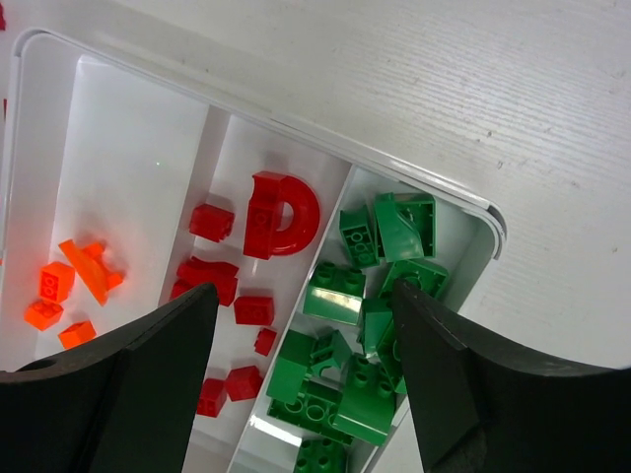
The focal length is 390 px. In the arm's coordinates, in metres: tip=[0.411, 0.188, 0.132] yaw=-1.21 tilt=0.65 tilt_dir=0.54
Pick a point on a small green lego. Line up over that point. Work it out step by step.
Small green lego: at (333, 295)
Where the gripper would land: (327, 242)
Error right in the picture ≈ 0.005 m
Error up in the picture ≈ -0.026 m
Picture right, in the arm's axes = (cos(yaw), sin(yaw)) = (cos(-1.21), sin(-1.21)) = (0.353, -0.936)
Picture up, in the arm's axes = (-sin(yaw), cos(yaw)) = (0.936, 0.353)
Move = error right * picture right + error up * picture up = 0.005 * (0.353, -0.936) + (-0.026) * (0.936, 0.353) = (-0.023, -0.014) m
New position = tip + move = (0.411, 0.188) + (-0.023, -0.014) = (0.388, 0.174) m
Distance to move = sqrt((-0.023)^2 + (-0.014)^2) = 0.027 m
Already lined up (within 0.02 m)? 0.027 >= 0.02, so no
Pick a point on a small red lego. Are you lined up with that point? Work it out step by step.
Small red lego: at (244, 381)
Where the gripper would land: (327, 242)
Error right in the picture ≈ -0.060 m
Error up in the picture ≈ -0.102 m
Picture right, in the arm's axes = (cos(yaw), sin(yaw)) = (cos(-1.21), sin(-1.21)) = (0.353, -0.936)
Picture up, in the arm's axes = (-sin(yaw), cos(yaw)) = (0.936, 0.353)
Move = error right * picture right + error up * picture up = -0.060 * (0.353, -0.936) + (-0.102) * (0.936, 0.353) = (-0.117, 0.020) m
New position = tip + move = (0.411, 0.188) + (-0.117, 0.020) = (0.294, 0.208) m
Distance to move = sqrt((-0.117)^2 + 0.020^2) = 0.119 m
Lined up (within 0.02 m)? 0.119 >= 0.02, so no
